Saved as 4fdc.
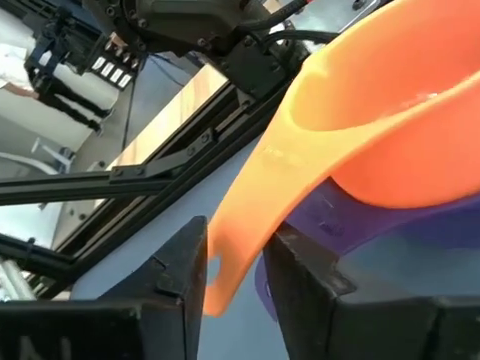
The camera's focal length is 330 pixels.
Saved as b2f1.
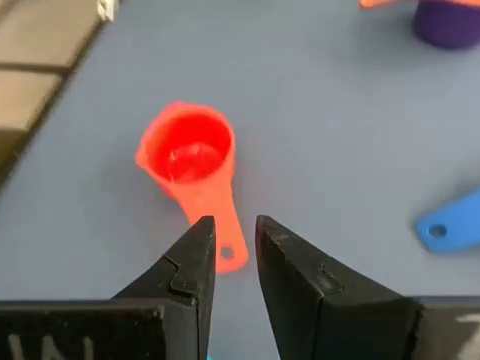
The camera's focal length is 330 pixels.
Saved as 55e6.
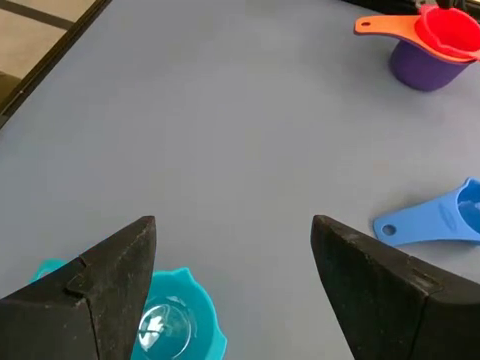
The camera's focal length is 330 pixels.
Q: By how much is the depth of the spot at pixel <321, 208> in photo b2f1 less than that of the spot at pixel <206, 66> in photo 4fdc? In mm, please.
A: 132
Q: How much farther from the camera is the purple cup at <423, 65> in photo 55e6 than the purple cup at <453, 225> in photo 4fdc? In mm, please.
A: 261
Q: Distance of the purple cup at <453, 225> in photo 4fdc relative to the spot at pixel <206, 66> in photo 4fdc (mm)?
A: 337
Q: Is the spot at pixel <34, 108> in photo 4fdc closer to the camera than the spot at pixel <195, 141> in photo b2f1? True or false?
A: false
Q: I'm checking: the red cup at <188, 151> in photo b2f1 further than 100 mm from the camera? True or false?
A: true
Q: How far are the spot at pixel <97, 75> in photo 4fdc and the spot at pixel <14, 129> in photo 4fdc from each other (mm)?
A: 2738
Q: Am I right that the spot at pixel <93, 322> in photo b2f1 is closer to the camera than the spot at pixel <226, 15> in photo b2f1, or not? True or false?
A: true
